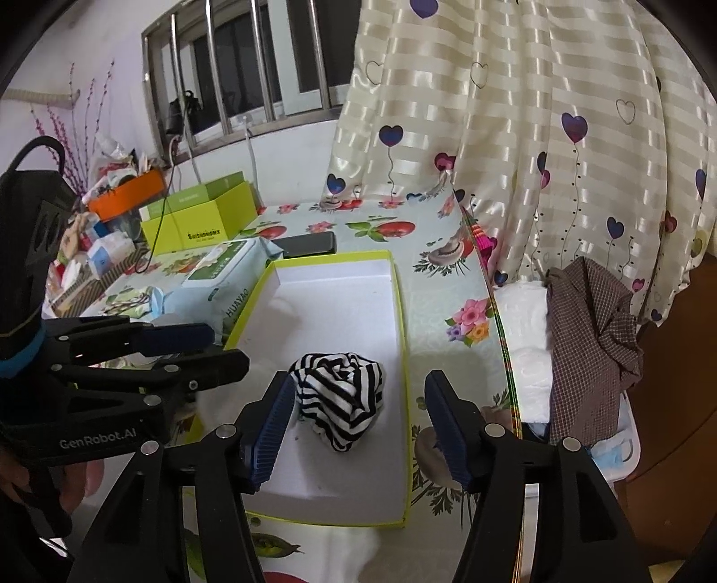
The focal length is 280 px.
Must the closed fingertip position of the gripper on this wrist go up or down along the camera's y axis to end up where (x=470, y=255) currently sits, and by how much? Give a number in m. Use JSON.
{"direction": "up", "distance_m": 0.094}

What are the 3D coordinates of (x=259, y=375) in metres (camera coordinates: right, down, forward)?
(-0.090, 0.064, 0.238)

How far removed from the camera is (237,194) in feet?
1.75

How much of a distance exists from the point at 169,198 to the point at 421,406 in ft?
2.00

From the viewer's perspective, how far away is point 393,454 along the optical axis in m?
0.17

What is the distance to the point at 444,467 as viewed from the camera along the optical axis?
0.16 meters

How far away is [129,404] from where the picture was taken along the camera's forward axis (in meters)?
0.07

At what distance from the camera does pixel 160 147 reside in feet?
1.93

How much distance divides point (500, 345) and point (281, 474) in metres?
0.19

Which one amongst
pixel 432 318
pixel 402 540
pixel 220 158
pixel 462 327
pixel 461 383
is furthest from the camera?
pixel 220 158

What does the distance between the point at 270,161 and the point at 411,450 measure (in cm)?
65.1

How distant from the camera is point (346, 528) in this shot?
131 millimetres

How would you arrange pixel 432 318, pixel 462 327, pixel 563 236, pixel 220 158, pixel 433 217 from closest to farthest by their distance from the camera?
pixel 462 327
pixel 432 318
pixel 433 217
pixel 563 236
pixel 220 158

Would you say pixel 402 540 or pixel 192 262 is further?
pixel 192 262

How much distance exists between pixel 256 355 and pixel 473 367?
20.2cm

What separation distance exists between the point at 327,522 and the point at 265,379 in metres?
0.14

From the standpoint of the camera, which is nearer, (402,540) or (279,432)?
(279,432)

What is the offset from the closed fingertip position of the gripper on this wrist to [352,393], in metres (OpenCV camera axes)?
(-0.005, 0.019, 0.039)

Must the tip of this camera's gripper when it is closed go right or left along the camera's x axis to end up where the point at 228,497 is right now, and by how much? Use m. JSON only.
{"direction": "left", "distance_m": 0.033}

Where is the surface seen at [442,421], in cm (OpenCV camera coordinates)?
(3.1, 4.3, 9.2)

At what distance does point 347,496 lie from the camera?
0.15 meters

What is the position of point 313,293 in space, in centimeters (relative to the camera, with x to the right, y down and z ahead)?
(-5.4, -1.3, 32.8)

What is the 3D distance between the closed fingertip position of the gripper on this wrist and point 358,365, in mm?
73

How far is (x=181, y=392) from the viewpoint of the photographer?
3.99 inches

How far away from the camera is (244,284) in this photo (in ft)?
0.94

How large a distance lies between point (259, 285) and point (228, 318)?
61 mm

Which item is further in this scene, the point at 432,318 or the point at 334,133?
the point at 334,133
